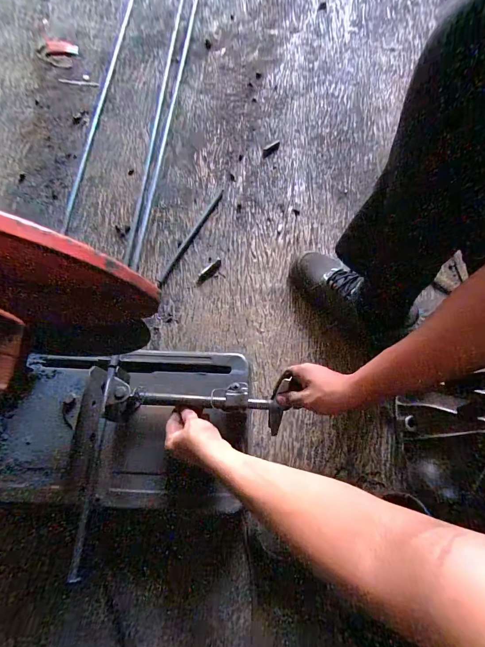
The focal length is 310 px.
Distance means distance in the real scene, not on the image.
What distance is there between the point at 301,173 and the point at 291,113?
0.21 metres

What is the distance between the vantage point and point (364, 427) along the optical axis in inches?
22.52

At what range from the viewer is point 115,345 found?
21.63 inches

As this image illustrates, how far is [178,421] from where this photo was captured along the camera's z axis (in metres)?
0.48

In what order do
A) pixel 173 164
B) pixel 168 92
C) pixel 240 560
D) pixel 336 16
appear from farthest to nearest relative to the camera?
pixel 336 16
pixel 168 92
pixel 173 164
pixel 240 560

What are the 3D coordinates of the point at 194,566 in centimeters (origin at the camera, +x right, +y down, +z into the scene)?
(-6.4, 32.6, 41.0)

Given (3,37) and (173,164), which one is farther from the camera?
(3,37)

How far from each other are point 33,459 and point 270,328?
18.19 inches

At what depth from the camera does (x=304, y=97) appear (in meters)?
0.89

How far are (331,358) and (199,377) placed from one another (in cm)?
26.3

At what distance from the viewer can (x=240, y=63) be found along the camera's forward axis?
942mm

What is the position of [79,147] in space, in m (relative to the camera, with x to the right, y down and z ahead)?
(-0.422, -0.454, 0.830)

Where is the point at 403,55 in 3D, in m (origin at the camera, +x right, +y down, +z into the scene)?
(0.492, -0.812, 0.974)

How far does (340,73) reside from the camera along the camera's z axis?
3.032ft

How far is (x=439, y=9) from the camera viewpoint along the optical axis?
1.06m

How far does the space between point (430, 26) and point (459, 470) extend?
132.3 centimetres

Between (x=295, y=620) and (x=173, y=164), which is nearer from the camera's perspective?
(x=295, y=620)

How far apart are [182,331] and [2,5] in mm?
1278

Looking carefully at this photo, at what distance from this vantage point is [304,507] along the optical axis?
0.911 feet

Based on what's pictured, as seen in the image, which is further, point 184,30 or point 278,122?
point 184,30

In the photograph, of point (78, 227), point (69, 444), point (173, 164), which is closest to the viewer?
point (69, 444)

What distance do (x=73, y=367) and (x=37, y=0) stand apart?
129.2 cm

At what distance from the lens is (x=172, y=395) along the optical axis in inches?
19.49
